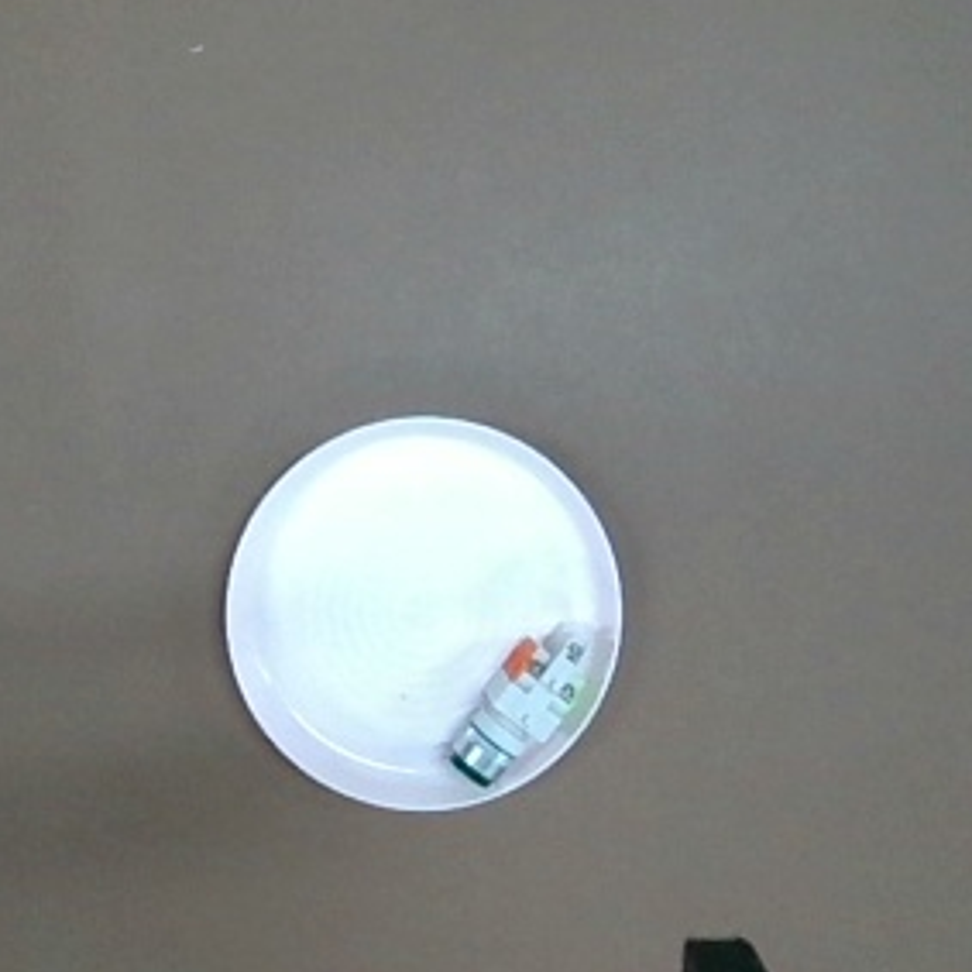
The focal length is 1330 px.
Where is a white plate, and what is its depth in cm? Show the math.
Position in the image: (420, 547)
Edges: (228, 614), (619, 614)
Span in pixels = 619 - 228 = 391 px
Actual span ≈ 18.4 cm
Depth = focal length × actual span / span in pixels = 1330 × 18.4 / 391 = 62.6 cm
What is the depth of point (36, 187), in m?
0.624
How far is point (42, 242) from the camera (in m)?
0.625
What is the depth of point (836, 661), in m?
0.641
